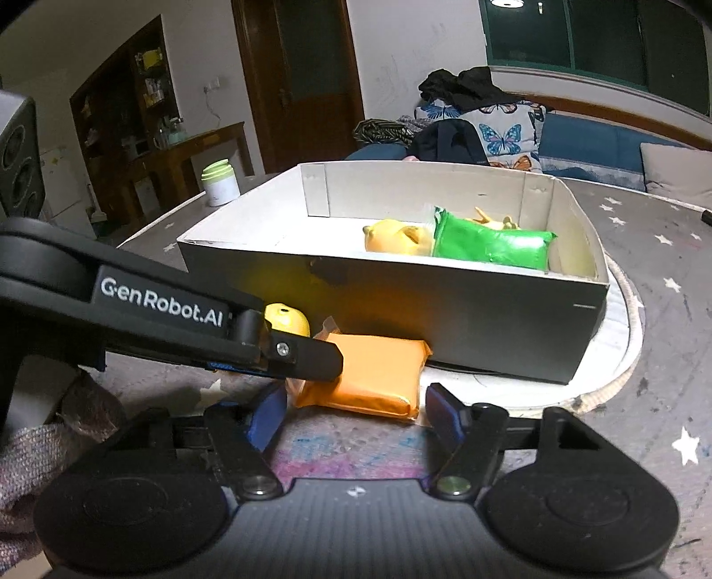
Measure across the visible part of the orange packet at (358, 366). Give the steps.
True size ≈ 4.3 cm
Edge pixels: (349, 411), (366, 335)
Apparent size = sqrt((366 - 349)^2 + (411 - 335)^2) = 78 px
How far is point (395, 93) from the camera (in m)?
1.702
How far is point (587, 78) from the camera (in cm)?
144.0
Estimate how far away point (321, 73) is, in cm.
191.1
